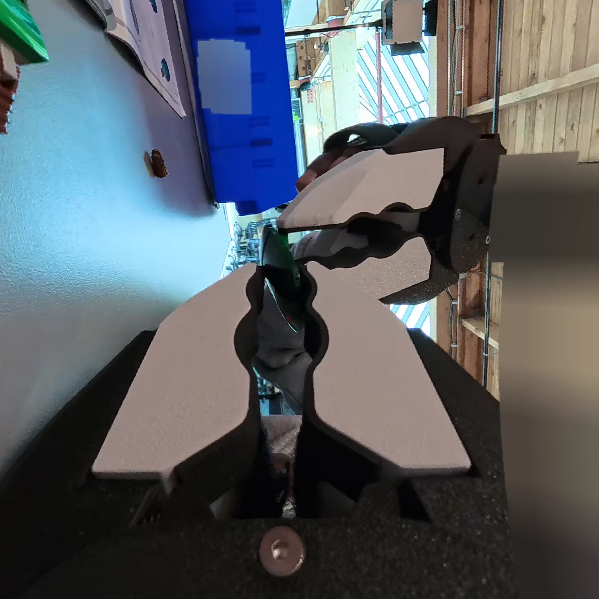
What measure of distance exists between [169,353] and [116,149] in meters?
0.109

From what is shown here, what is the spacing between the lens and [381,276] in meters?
0.179

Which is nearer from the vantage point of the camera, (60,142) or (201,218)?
(60,142)

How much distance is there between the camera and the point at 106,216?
0.431ft

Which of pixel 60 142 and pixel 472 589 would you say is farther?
pixel 60 142

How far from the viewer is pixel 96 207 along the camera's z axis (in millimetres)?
124

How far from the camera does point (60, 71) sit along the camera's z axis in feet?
0.363

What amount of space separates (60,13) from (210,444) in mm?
144

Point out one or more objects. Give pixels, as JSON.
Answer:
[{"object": "blue bin", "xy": [236, 80]}]

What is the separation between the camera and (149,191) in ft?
0.637

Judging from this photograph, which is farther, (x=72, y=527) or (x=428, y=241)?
(x=428, y=241)

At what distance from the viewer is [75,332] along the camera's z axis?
0.099 meters

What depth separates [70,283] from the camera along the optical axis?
0.327ft

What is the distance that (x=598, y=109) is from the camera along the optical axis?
2.945m

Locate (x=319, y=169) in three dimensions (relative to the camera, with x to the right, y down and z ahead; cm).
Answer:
(0.9, -6.5, 18.4)

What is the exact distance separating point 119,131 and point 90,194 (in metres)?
0.056

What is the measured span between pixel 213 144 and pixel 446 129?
0.323 m

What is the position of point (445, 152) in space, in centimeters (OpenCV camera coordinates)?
(6.9, -7.1, 18.1)
